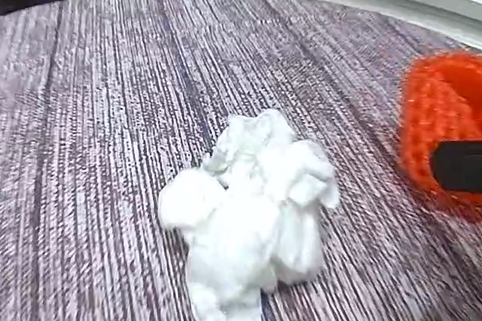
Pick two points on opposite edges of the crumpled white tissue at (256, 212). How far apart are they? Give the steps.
Actual size ≈ 6.9 cm
Edge pixels: (187, 289), (317, 145)
Size in pixels = sqrt((317 - 187)^2 + (289 - 145)^2) = 194 px
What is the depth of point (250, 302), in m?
0.153
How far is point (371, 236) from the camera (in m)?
0.184
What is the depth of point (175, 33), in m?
0.310
